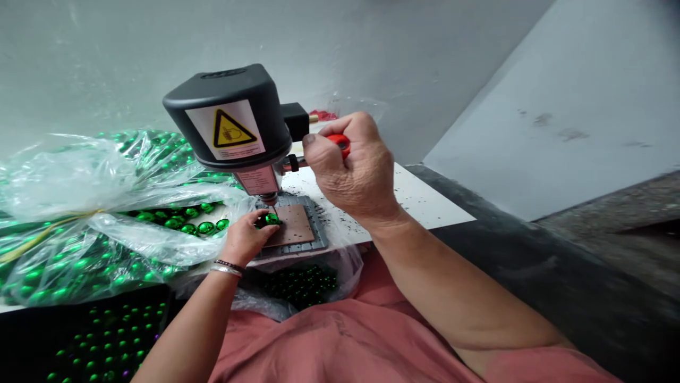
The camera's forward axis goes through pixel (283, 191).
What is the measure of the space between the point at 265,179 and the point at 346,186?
96 millimetres

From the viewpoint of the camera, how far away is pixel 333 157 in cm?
11.7

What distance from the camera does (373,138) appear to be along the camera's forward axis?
11.7 cm

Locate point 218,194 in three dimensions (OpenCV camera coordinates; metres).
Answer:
(-0.151, 0.010, 0.387)

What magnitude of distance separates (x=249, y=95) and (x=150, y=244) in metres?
0.367

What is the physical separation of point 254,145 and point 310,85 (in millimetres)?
823

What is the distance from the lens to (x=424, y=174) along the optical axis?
1.369 m

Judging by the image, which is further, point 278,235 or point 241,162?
point 278,235

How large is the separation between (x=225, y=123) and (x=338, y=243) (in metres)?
0.332

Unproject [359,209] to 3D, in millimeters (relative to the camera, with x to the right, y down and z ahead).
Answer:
(62, 19, 135)

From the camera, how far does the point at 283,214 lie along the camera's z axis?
1.223 ft

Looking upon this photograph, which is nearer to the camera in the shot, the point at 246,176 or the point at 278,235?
the point at 246,176

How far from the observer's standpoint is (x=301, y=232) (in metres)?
0.329

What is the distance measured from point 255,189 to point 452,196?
156.7 cm

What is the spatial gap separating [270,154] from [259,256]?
0.926 feet

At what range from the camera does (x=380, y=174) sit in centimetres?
12.1

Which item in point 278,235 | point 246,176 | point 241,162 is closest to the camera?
point 241,162

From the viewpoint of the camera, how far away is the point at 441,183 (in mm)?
1259

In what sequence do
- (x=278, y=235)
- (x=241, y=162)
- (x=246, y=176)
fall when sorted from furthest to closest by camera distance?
(x=278, y=235) → (x=246, y=176) → (x=241, y=162)

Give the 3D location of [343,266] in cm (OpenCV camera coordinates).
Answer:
(12.8, 21.0, 35.1)

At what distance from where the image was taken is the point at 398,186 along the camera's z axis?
0.433 metres

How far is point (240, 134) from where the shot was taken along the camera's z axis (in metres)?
0.112
